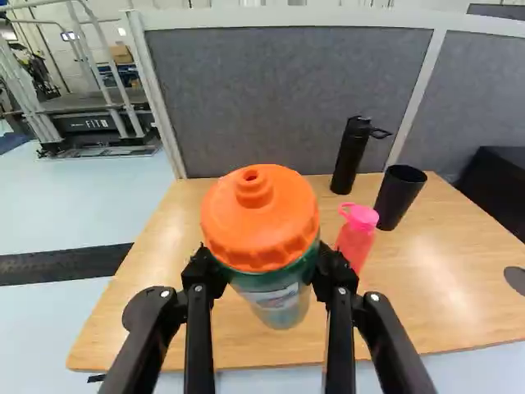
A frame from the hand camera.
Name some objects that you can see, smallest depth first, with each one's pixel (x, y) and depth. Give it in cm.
- pink bottle: [355, 239]; 36.2 cm
- black cup: [401, 184]; 44.8 cm
- black water bottle: [358, 130]; 54.6 cm
- gray partition panel: [234, 98]; 62.6 cm
- gray partition panel: [474, 96]; 65.4 cm
- treadmill: [84, 120]; 218.8 cm
- cardboard box: [120, 53]; 385.9 cm

